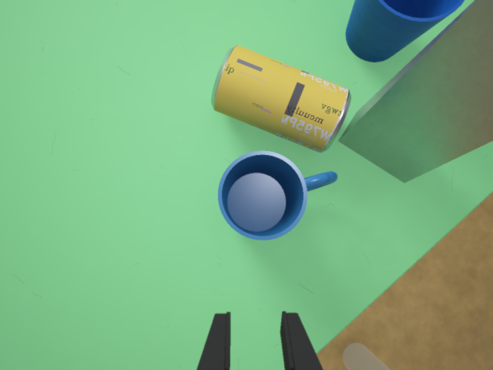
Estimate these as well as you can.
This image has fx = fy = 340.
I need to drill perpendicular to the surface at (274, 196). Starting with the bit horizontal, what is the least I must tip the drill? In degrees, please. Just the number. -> 90
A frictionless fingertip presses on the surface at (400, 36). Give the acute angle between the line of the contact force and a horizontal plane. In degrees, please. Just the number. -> 8
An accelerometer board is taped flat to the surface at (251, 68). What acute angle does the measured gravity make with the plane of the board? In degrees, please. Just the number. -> 83
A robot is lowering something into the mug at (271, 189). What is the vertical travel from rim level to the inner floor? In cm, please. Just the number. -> 8.3
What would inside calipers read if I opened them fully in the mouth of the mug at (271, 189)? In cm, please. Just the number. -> 6.5
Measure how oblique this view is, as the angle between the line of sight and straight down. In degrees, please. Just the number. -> 7
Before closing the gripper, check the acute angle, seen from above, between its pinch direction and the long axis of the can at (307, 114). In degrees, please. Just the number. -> 22
